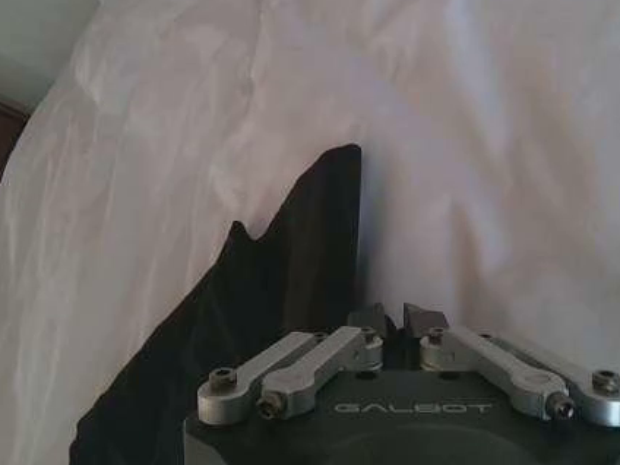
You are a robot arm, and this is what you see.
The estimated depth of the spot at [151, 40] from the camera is 29.4 in.
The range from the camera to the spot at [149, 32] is 30.2 in.
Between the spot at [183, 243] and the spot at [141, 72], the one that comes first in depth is the spot at [183, 243].
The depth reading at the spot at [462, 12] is 11.1 in.
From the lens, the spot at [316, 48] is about 14.4 in away.
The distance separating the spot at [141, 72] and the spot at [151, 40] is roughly 2.2 in.
